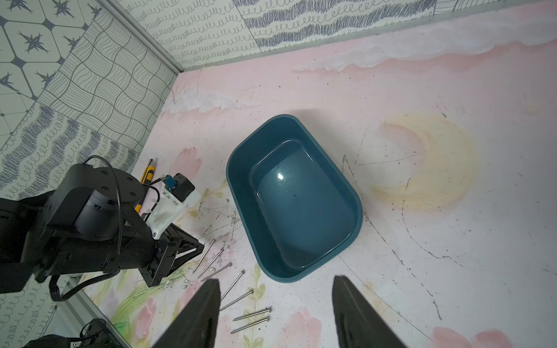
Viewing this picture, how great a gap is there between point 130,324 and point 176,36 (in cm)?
74.9

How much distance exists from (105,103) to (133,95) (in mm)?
92

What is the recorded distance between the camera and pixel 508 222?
0.248 meters

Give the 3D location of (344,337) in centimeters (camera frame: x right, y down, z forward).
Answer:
(2.6, 6.1, 8.3)

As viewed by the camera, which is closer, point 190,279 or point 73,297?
point 190,279

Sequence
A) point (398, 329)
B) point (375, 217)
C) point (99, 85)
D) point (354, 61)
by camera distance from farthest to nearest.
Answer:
1. point (99, 85)
2. point (354, 61)
3. point (375, 217)
4. point (398, 329)

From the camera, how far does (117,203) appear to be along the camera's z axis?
8.74 inches

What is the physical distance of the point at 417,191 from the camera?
29.9cm

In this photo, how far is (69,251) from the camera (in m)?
0.221

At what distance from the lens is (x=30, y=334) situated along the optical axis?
54.2 cm

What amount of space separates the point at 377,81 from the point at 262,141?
241 millimetres

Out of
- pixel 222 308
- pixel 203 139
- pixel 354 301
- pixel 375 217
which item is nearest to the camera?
pixel 354 301

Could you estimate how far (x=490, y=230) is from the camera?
25.3cm

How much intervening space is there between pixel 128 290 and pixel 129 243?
0.305 meters

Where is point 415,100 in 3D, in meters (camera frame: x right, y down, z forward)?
(0.228, -0.114, 0.346)

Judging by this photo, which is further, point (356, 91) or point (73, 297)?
point (73, 297)

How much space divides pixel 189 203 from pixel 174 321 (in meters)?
0.287

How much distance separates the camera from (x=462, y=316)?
0.781 ft

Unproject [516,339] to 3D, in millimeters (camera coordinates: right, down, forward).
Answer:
(241, 157, 217)

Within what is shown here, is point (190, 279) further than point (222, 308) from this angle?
Yes

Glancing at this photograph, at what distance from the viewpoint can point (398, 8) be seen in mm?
412

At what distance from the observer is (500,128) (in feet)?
0.929

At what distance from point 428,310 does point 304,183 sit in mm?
227
